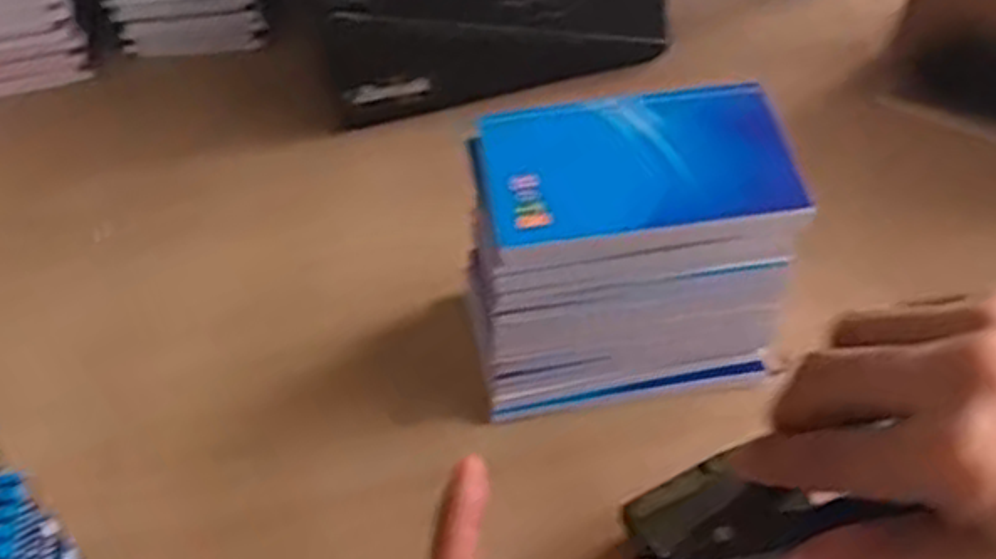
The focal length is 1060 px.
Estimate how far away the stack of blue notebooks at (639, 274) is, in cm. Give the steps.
Edge pixels: (474, 213), (814, 213)
Actual span: about 16.0 cm
Apparent span = 814 - 474 = 340 px
Distance from the camera = focal length * actual span / apparent span = 1060 * 16.0 / 340 = 49.9 cm
